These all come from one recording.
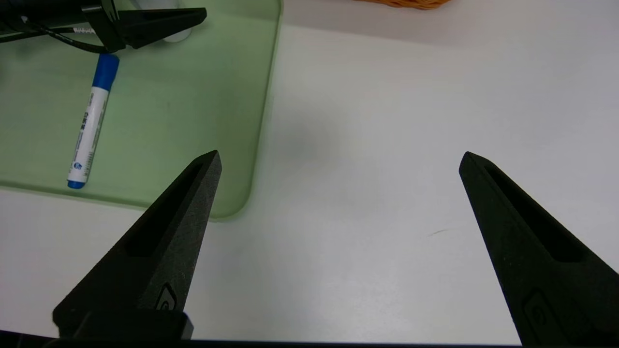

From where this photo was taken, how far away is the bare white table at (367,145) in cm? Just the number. 34
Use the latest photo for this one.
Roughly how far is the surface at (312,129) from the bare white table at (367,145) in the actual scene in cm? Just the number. 6
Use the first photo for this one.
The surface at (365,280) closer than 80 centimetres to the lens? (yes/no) Yes
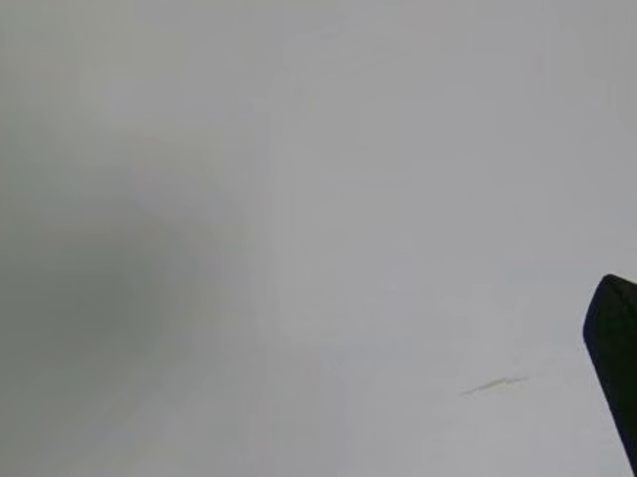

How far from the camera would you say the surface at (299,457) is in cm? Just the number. 32
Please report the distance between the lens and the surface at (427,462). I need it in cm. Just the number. 33
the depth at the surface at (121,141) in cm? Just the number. 33
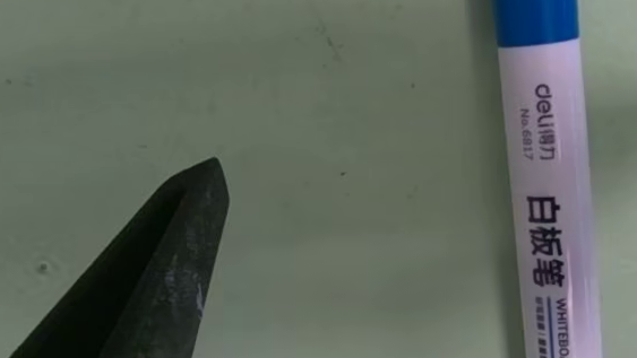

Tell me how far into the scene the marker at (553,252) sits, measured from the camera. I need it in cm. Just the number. 14
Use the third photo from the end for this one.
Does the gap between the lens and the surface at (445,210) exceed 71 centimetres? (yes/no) No
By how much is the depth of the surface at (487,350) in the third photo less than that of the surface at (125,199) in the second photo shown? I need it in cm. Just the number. 17
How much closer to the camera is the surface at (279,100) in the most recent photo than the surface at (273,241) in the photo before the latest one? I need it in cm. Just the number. 18
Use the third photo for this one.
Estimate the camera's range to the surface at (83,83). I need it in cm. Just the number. 16
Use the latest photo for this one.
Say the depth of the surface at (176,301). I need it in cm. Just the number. 10
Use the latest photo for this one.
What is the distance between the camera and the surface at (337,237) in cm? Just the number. 16
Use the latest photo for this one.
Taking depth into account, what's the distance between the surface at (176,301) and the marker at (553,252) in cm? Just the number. 7
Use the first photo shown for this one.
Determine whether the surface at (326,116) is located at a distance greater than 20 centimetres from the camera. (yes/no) Yes
